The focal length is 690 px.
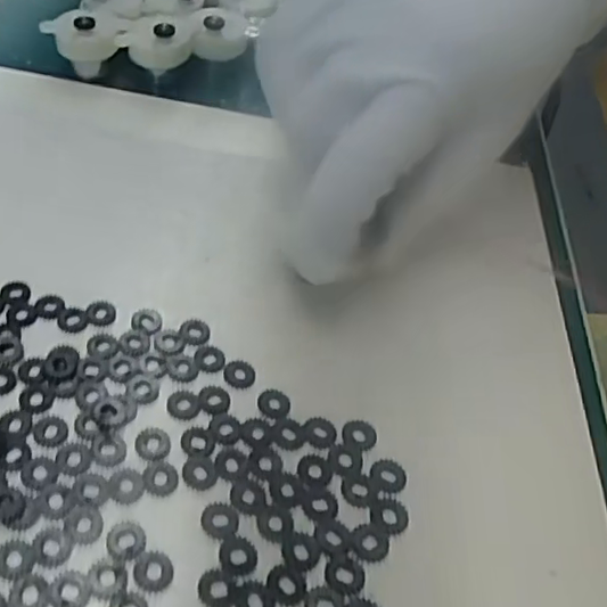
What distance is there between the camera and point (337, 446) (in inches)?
8.84

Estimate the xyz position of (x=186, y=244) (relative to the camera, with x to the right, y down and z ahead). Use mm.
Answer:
(-48, -24, 272)

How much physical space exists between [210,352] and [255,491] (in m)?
0.051

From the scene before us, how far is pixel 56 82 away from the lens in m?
0.325

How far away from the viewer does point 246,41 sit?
0.338m

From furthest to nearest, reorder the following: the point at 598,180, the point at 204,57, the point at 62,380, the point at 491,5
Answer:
the point at 598,180 → the point at 204,57 → the point at 491,5 → the point at 62,380

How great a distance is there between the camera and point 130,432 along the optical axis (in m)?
0.211

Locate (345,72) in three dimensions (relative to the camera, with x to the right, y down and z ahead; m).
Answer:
(0.013, -0.076, 0.224)

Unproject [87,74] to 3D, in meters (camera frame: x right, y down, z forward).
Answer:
(-0.110, -0.117, 0.329)

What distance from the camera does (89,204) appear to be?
279mm

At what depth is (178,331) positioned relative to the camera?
239 millimetres

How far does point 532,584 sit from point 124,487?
118 mm

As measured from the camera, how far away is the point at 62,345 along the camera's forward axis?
0.225 meters

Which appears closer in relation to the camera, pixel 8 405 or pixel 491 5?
pixel 8 405

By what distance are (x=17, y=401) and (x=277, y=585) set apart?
0.095m

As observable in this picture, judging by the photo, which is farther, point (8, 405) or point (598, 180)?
point (598, 180)

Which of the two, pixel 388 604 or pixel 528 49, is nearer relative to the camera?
pixel 388 604

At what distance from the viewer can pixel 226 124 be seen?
0.330m

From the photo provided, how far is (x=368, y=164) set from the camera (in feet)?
0.735

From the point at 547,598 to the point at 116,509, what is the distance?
122 mm

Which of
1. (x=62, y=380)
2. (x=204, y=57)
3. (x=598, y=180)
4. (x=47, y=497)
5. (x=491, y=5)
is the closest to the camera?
(x=47, y=497)

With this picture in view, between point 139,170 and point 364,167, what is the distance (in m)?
0.113

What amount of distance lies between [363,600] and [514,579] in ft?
0.149
